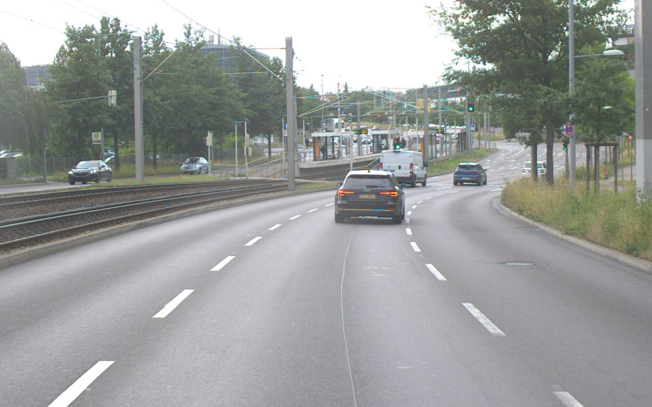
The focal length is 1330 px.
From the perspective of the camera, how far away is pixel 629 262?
21.9m

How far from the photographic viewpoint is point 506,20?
5051 centimetres

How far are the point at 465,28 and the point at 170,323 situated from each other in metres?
36.2

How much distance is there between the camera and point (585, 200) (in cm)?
3067

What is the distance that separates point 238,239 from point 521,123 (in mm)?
38320

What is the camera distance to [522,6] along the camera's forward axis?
153ft

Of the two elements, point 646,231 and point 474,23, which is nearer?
point 646,231

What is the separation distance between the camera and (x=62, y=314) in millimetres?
13611

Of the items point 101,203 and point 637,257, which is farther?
point 101,203

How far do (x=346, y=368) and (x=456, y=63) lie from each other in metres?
38.3

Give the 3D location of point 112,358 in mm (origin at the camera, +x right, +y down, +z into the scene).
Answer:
(-1679, 1216, 10502)

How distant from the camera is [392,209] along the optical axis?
33960mm

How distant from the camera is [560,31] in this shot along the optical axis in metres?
47.1

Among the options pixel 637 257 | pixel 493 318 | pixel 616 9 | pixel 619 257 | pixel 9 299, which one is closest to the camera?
pixel 493 318

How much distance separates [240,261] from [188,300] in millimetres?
6144

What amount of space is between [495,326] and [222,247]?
11.5 meters

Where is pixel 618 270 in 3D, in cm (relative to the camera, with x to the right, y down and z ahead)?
(444, 101, 2018)

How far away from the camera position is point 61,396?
8.89 metres

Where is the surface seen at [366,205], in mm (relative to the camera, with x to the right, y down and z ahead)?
(1028, 58, 33954)

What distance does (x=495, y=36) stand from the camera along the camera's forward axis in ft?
153

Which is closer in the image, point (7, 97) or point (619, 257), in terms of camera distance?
point (619, 257)

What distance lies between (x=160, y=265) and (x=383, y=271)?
11.0 ft

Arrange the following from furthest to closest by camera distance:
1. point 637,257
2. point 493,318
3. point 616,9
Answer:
point 616,9
point 637,257
point 493,318
